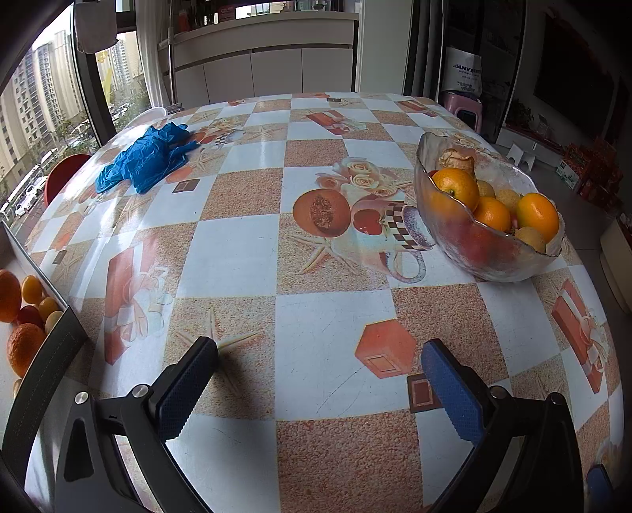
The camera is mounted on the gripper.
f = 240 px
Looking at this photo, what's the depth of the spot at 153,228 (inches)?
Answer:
It's 6.5 inches away.
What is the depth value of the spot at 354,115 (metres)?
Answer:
Looks like 0.306 metres.
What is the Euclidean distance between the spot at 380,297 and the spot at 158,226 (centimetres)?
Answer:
~17.6 centimetres
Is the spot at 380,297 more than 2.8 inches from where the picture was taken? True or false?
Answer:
True
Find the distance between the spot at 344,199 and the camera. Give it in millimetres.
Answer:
Close to 180 millimetres.
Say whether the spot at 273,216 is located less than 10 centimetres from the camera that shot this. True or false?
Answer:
False
